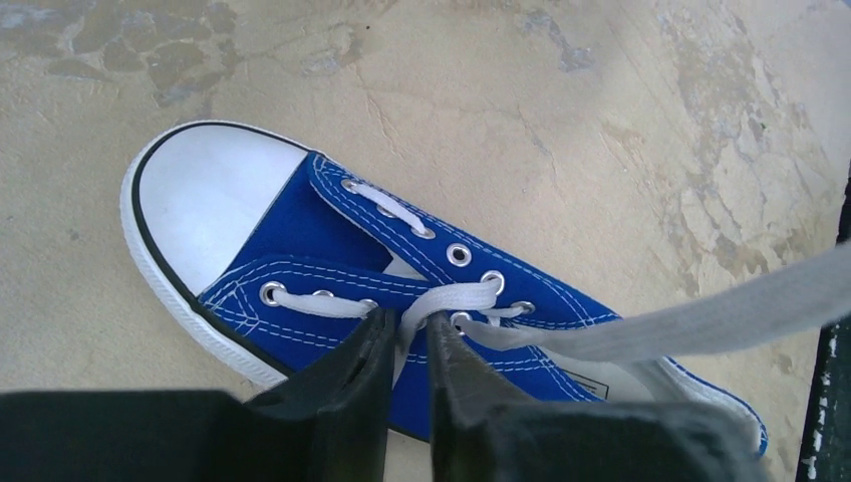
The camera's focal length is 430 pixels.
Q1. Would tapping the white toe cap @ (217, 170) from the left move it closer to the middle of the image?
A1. yes

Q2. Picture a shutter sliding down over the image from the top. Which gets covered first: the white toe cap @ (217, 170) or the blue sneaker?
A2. the white toe cap

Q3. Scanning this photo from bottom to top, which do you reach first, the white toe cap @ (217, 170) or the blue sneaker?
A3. the blue sneaker

